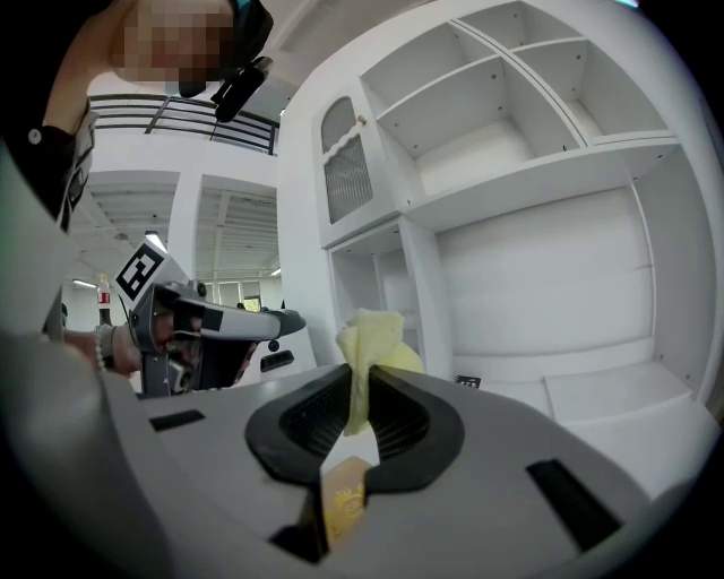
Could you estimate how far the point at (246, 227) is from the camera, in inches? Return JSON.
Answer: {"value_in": 103.3}
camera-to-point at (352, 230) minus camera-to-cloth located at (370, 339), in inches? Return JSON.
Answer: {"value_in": 13.5}
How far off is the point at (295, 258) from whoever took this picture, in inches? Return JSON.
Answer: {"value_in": 52.0}
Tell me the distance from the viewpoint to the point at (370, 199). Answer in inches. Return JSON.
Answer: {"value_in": 16.0}
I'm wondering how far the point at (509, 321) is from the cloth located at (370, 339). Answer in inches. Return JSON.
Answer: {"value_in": 21.4}
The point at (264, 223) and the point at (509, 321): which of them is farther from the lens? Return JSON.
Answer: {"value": "point at (264, 223)"}
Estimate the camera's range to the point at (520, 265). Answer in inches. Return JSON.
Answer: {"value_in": 15.6}
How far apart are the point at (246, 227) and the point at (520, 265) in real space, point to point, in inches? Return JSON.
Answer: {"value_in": 138.2}
